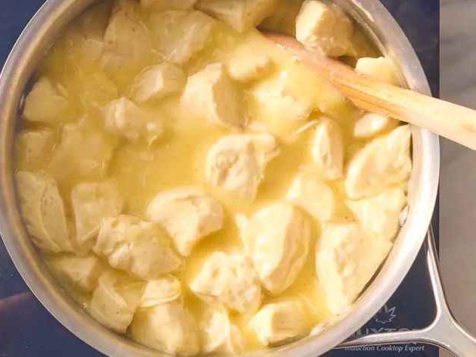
camera to the creamy soup distance pls
Reply in plain English.
Answer: 563mm, roughly.
how wide the creamy soup is? Reply in plain English.
Answer: About 225mm, judging by the image.
I need the width of the doughy dumpling near x=276, y=243. Reply in plain English.
Answer: About 36mm across.
How far does the creamy soup near x=209, y=166 sit from the doughy dumpling near x=276, y=243? Reply in plain English.
Answer: That's roughly 58mm.
In this picture, how far from the camera is the doughy dumpling near x=276, y=243? Reply in plain English.
Answer: I'd estimate 554mm.
